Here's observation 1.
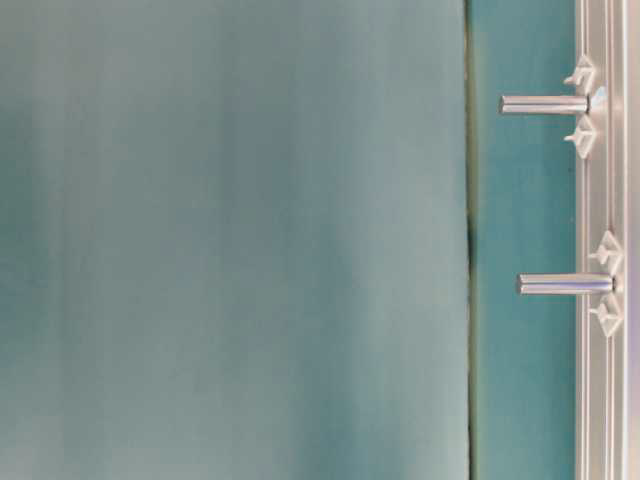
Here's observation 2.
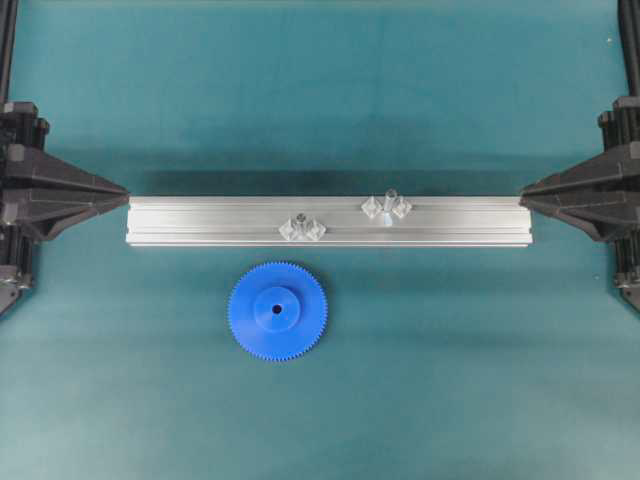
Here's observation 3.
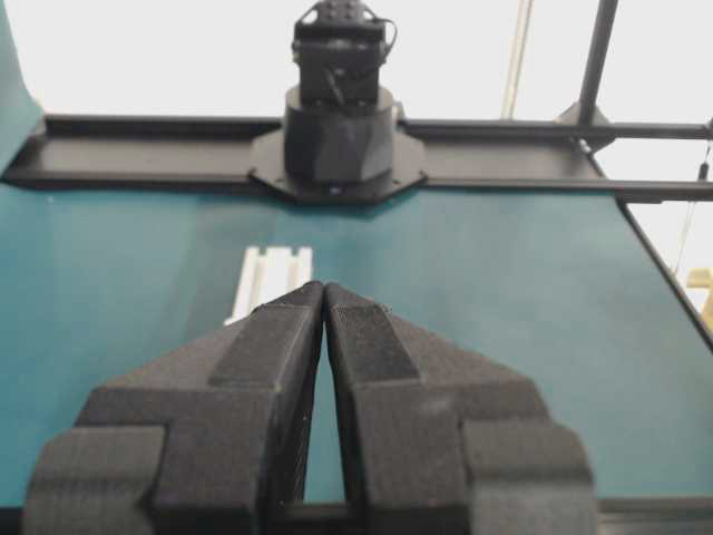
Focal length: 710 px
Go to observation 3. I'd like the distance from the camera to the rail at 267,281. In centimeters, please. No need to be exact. around 67 cm
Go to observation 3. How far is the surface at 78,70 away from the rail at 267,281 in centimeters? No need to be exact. around 66 cm
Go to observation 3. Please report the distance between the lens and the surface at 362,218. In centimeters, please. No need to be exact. around 79 cm
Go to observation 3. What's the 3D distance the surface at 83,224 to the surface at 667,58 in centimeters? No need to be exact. around 97 cm
